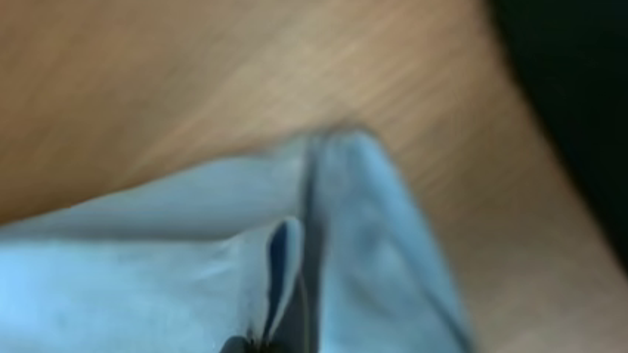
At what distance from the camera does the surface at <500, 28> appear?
19.5cm
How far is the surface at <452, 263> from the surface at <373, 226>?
3.7cm
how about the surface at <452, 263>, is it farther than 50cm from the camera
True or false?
false
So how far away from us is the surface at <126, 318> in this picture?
22.1cm
